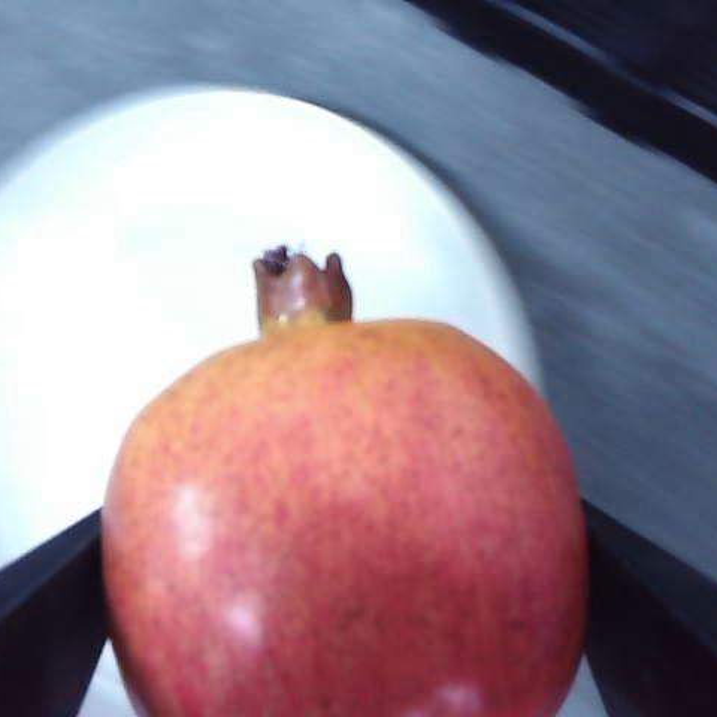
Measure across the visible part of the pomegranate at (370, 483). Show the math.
Real size: about 6.3 cm
Opposite edges: (109, 483), (575, 483)
Size in pixels = 575 - 109 = 466 px
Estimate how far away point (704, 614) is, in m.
0.08
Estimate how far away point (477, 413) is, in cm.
8.5
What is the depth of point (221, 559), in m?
0.08
